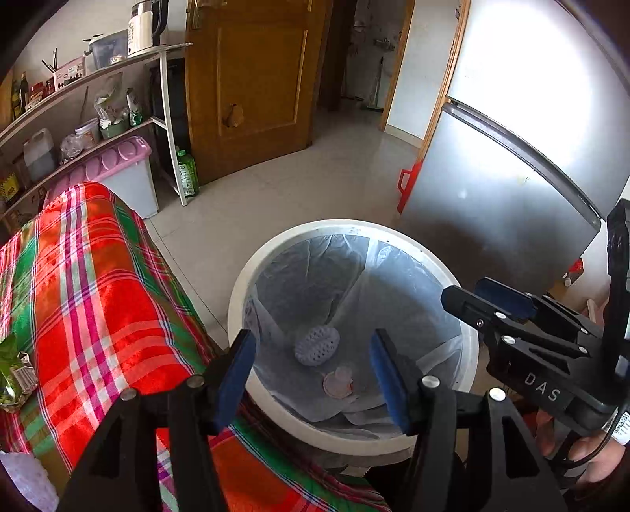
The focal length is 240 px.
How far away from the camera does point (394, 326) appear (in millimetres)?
312

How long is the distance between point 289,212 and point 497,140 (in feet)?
2.740

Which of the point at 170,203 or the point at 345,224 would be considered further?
the point at 170,203

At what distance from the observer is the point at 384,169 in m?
1.444

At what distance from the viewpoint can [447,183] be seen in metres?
0.491

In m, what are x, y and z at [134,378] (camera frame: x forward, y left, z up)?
(0.101, 0.102, -0.061)

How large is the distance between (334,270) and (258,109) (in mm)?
1104

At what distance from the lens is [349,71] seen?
6.921 feet

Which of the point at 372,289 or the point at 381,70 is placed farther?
the point at 381,70

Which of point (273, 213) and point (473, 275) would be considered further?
point (273, 213)

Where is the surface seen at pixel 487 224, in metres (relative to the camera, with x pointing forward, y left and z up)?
(0.457, -0.417, 0.111)

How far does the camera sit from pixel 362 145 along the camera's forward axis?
167.1 centimetres

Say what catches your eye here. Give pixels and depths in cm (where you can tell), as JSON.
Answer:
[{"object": "silver fridge", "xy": [508, 197], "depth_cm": 38.3}, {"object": "white trash bin", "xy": [252, 272], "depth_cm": 21.2}, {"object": "small clear plastic cup", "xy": [338, 385]}, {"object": "green wrapper", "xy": [12, 370]}, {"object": "white foam fruit net", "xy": [317, 347]}]

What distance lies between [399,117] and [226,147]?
1727mm

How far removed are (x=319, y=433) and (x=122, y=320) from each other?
0.153 metres

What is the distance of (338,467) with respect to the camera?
19.0 centimetres

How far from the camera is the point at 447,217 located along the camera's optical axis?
538 mm

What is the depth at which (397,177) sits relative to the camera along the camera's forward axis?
1.404 metres
